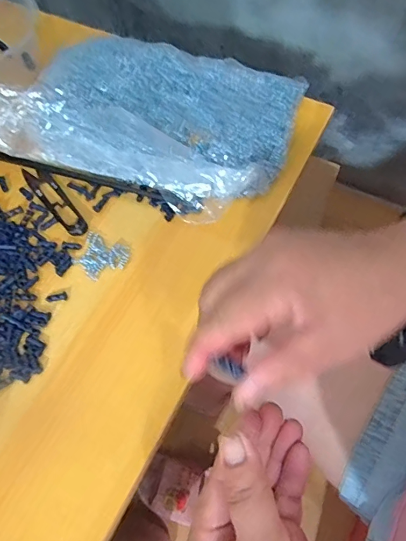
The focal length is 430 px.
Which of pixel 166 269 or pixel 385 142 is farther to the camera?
pixel 385 142

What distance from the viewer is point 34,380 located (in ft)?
1.041

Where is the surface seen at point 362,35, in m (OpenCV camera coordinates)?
(0.255, -0.375, 0.681)

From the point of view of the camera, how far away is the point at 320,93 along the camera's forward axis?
792 mm

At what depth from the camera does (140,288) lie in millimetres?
350

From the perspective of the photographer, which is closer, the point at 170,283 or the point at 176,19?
the point at 170,283

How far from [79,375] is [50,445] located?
0.051m

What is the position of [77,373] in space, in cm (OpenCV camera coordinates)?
(-9.3, 7.7, 32.2)

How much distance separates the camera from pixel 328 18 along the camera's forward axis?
68.9 centimetres

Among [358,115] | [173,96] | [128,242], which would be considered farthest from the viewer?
[358,115]

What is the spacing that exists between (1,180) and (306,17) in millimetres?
568

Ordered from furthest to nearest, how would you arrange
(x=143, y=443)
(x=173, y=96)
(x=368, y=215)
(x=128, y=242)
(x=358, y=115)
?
1. (x=368, y=215)
2. (x=358, y=115)
3. (x=173, y=96)
4. (x=128, y=242)
5. (x=143, y=443)

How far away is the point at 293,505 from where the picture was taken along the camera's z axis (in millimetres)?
228

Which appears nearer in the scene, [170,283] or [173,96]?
[170,283]

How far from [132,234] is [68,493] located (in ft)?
0.668

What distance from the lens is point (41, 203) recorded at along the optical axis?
394 millimetres

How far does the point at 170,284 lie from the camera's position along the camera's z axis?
34.9 cm

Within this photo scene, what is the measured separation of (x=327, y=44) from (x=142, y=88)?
45.2 centimetres

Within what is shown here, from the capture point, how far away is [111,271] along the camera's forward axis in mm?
359

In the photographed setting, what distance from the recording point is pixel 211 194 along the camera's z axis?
1.221ft

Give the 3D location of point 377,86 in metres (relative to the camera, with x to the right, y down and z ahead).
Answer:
(0.302, -0.317, 0.732)

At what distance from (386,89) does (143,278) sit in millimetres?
612

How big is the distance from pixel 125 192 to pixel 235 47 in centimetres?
55.4
